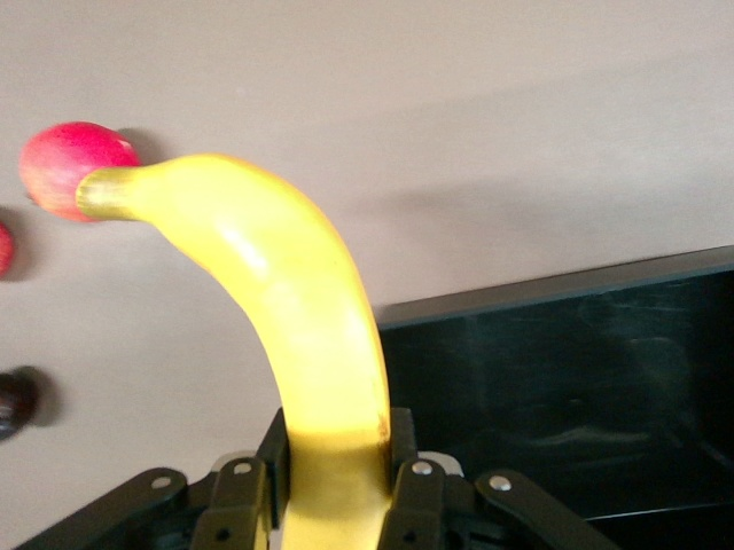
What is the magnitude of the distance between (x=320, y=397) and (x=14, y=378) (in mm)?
408

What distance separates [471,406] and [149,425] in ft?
0.972

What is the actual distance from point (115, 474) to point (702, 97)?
602 millimetres

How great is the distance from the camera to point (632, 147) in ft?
1.137

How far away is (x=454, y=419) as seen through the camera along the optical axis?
15.26 inches

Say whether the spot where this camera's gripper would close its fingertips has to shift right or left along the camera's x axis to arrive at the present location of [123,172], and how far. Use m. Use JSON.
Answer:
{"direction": "left", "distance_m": 0.071}

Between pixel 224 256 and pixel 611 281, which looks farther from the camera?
pixel 611 281

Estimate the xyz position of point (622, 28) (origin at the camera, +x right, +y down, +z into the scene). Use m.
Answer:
(0.191, -0.192, 0.335)

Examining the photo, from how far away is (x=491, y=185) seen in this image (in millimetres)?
358

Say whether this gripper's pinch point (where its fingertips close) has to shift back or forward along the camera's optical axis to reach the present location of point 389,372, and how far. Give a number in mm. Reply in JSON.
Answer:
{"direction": "forward", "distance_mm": 221}

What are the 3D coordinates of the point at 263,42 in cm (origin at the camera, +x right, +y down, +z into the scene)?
(-8.7, -19.1, 35.5)

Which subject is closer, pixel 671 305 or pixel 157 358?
pixel 671 305

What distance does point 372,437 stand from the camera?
134mm

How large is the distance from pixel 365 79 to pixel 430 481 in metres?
0.322

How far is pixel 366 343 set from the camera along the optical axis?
13.4 cm

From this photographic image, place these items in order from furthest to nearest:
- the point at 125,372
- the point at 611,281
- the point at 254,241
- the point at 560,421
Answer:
the point at 125,372 > the point at 560,421 > the point at 611,281 > the point at 254,241

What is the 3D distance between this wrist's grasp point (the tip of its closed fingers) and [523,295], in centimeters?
22.6

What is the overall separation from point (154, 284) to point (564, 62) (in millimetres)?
386

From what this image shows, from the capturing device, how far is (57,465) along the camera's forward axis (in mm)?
425

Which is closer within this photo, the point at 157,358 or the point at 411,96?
the point at 411,96

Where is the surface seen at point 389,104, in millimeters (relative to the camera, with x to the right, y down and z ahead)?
(15, -140, 355)

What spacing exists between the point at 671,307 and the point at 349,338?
1.113 feet

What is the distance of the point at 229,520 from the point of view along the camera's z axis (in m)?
0.089

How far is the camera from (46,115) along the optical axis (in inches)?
14.87

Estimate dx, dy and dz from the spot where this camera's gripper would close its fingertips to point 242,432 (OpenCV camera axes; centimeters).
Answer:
(-10.7, 7.8, 24.1)

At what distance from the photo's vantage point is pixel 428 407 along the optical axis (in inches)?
15.26

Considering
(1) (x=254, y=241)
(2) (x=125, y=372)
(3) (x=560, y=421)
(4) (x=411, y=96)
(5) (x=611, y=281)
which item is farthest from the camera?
(2) (x=125, y=372)
